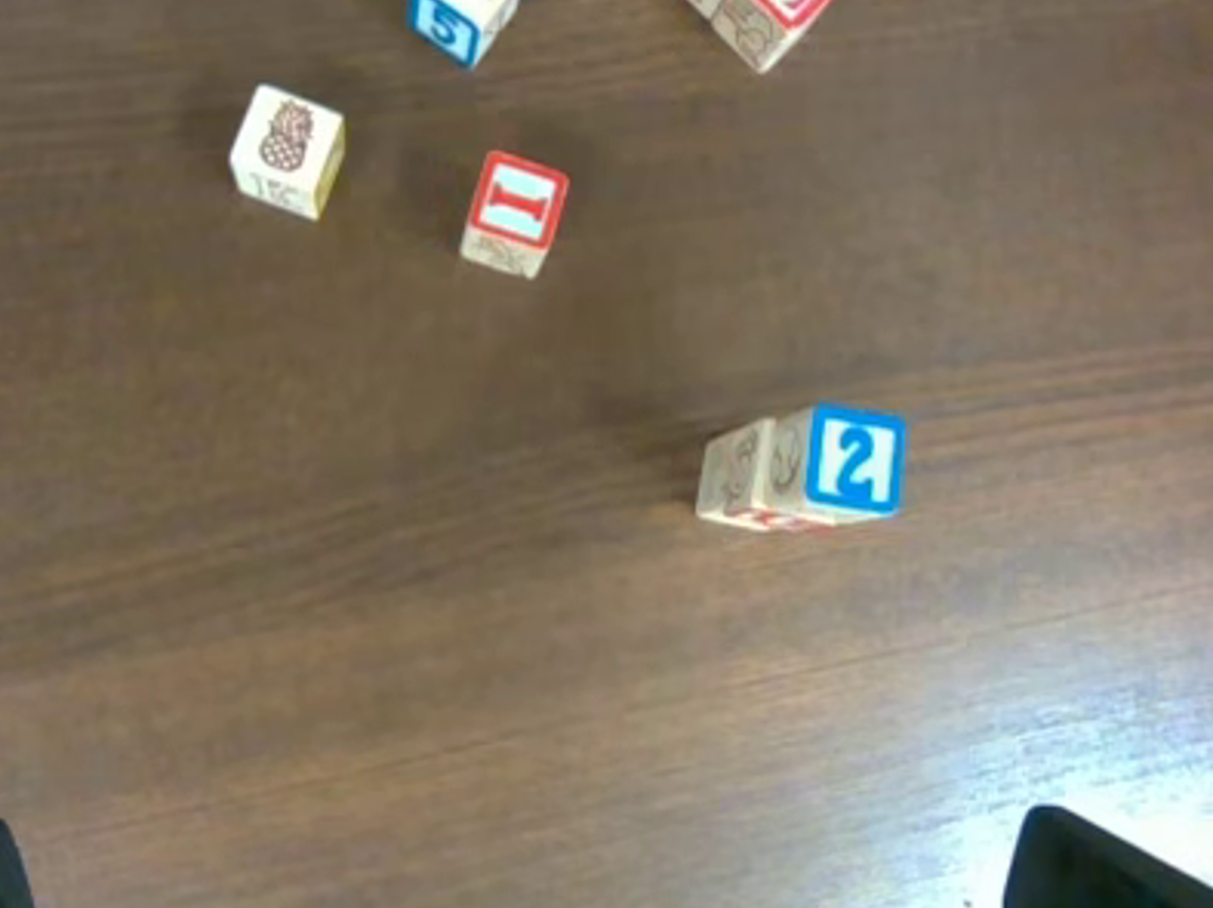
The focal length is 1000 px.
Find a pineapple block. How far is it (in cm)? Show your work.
Position in the image: (287, 155)
Opposite edges: (239, 132), (336, 171)
Span in the image = √((336 - 239)² + (171 - 132)²) = 105 px
Actual span ≈ 3.5 cm
Depth = focal length × actual span / span in the image = 1000 × 3.5 / 105 = 33.3 cm
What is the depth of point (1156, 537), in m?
0.412
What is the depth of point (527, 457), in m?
0.374
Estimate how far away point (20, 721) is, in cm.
33.9
